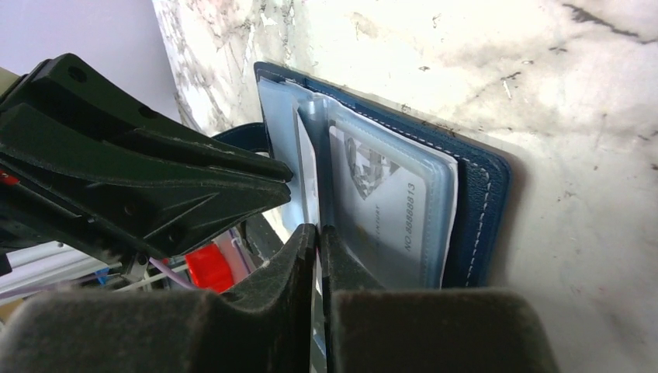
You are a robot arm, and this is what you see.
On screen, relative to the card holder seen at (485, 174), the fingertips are lower.
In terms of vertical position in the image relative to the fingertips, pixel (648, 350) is further down.
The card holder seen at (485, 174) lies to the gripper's right.
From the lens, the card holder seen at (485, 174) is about 8 centimeters away.
